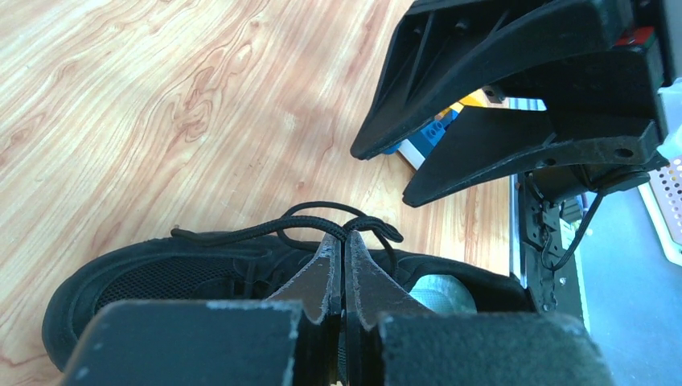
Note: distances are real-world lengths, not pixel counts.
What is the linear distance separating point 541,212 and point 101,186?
47.4cm

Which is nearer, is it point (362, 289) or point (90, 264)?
point (362, 289)

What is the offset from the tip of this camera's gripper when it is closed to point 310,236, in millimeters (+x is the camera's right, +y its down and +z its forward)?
(-29, 16, 145)

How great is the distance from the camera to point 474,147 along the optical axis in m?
0.198

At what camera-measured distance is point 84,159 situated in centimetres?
23.3

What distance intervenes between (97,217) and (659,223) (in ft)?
2.832

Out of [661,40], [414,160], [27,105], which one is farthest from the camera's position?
[414,160]

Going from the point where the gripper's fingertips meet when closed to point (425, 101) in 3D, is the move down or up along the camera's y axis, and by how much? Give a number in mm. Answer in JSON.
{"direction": "up", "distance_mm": 60}

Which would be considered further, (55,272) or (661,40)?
(55,272)

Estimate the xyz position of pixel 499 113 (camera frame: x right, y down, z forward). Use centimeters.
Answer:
(8.7, -4.7, 19.8)

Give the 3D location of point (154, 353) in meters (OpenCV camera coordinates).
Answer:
(-0.018, 0.014, 0.031)

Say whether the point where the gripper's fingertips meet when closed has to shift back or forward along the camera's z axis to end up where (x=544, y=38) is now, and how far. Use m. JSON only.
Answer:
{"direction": "back", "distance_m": 0.027}

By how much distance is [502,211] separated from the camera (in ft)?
1.424

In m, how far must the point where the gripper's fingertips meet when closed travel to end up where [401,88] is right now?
0.083

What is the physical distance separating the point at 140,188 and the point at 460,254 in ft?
0.990

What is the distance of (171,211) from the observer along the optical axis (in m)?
0.248

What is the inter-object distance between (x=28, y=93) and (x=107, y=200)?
0.091 metres

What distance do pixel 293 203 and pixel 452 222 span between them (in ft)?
0.601

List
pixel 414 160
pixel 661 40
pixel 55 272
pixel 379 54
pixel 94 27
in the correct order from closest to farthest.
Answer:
pixel 661 40, pixel 55 272, pixel 94 27, pixel 414 160, pixel 379 54

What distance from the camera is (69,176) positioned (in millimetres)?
225

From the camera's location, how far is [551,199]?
0.462 m

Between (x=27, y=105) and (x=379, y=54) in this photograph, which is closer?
(x=27, y=105)

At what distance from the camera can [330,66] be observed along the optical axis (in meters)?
0.385

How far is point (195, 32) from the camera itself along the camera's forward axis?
1.040 feet

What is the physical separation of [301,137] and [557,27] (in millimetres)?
241

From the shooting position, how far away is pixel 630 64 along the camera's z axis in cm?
13.0

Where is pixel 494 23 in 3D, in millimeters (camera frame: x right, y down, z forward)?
(62, -73, 146)
